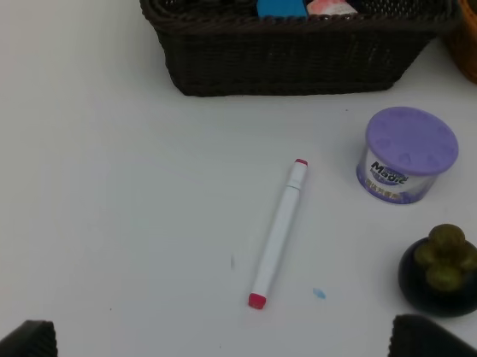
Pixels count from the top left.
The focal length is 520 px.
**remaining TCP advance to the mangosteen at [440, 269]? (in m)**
It's 0.227 m.

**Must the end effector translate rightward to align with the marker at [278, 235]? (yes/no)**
yes

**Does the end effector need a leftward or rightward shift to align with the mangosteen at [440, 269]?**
That's right.

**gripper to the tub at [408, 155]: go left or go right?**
Right, as far as I can tell.

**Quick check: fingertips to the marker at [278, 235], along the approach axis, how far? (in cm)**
I'd say 29.1 cm.

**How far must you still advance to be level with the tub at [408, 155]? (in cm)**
Close to 32.1 cm.

